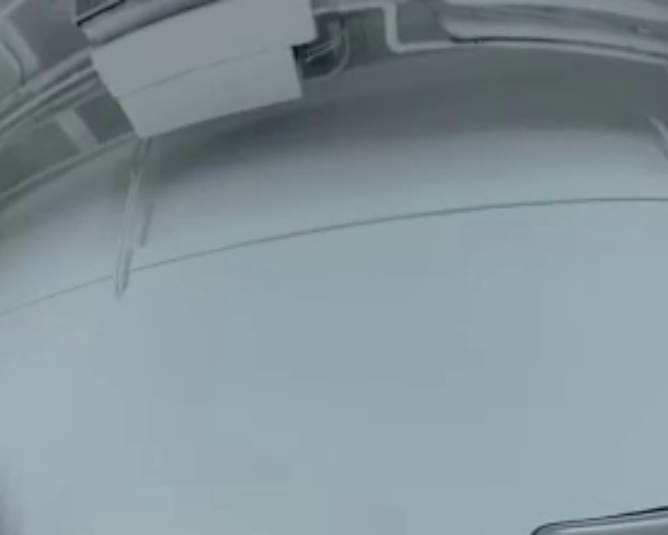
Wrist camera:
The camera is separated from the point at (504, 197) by 1.48 metres.
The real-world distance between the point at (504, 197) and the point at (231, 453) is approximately 1.45 metres.
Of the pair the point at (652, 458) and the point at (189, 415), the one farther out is the point at (189, 415).
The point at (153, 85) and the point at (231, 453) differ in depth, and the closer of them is the point at (231, 453).
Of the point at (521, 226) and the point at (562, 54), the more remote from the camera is the point at (562, 54).
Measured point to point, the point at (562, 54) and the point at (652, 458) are 2.66 metres apart.
